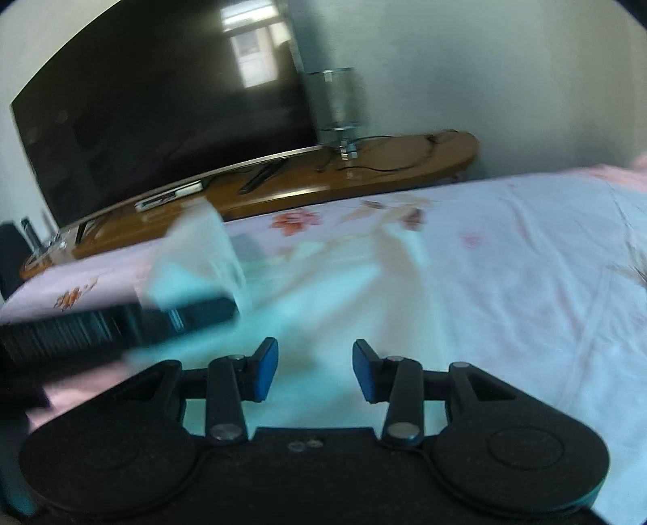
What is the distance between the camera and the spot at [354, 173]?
748 millimetres.

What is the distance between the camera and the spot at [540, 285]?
213 millimetres.

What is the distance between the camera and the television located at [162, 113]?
728 millimetres.

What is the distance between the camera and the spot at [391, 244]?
299 millimetres.

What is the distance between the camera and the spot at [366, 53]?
811 millimetres.

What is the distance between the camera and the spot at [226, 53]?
621 millimetres.

